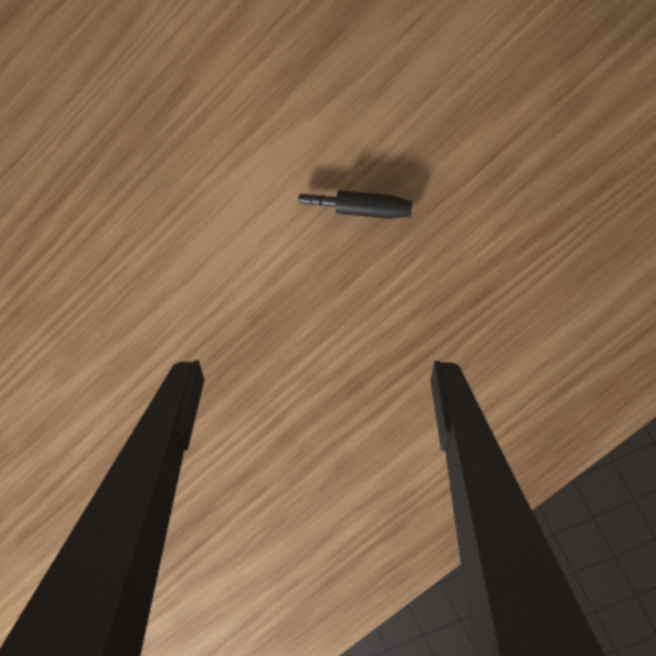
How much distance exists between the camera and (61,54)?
19.7cm

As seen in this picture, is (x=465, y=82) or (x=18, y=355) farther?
(x=18, y=355)

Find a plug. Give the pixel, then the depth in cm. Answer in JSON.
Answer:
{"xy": [363, 205], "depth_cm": 17.0}

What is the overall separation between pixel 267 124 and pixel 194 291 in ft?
0.219

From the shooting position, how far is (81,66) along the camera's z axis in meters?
0.196

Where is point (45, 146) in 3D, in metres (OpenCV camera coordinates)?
(-0.110, -0.071, 0.201)

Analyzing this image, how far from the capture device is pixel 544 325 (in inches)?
6.64

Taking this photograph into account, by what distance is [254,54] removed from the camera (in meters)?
0.182

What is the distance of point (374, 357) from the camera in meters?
0.181

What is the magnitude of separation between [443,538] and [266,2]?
20.1 centimetres

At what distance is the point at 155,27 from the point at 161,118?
34 millimetres

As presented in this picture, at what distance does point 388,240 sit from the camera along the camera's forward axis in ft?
0.581

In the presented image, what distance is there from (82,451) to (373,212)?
146 mm

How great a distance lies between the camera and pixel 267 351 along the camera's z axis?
18.8 centimetres

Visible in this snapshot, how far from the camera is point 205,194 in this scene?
189 millimetres

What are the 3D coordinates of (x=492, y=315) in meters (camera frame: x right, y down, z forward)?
(0.056, -0.004, 0.172)
